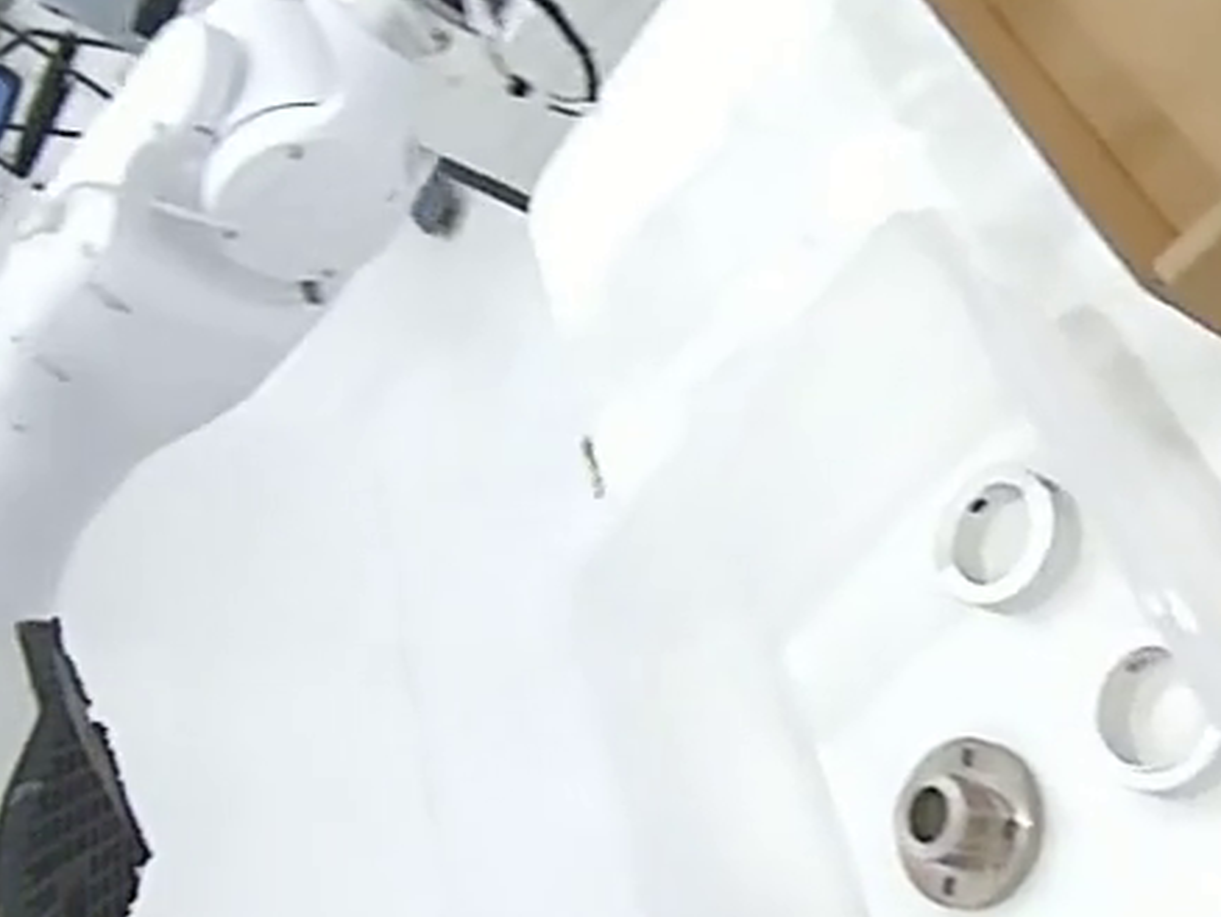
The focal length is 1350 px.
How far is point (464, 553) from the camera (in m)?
2.28
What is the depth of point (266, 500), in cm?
303.1
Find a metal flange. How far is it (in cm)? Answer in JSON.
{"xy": [971, 823], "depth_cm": 42.6}
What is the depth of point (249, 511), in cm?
306.8
